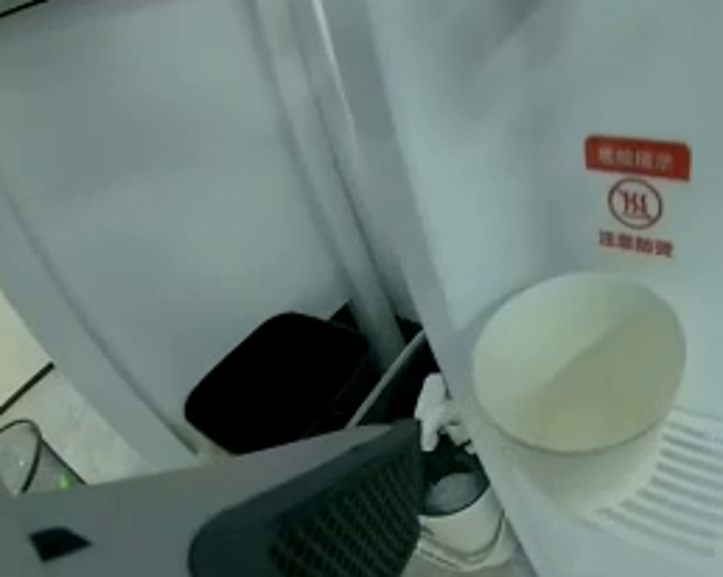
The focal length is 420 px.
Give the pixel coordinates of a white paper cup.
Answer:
(573, 379)

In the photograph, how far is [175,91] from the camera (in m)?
0.50

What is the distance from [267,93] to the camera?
0.56 meters

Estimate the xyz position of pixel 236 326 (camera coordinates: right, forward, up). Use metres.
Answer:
(-0.172, 0.636, -0.053)

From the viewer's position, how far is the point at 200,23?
19.13 inches

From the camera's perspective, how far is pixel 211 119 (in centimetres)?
53.6

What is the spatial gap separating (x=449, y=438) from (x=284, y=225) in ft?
1.18

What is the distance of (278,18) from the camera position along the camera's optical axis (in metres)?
0.52

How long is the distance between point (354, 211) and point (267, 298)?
17.7cm

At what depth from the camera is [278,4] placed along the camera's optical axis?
0.51 meters

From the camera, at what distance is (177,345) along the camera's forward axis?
1.942 ft

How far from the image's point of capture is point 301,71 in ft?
1.83

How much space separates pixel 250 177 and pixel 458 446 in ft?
1.38

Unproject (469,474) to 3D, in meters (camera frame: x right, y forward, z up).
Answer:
(0.102, 0.445, -0.204)
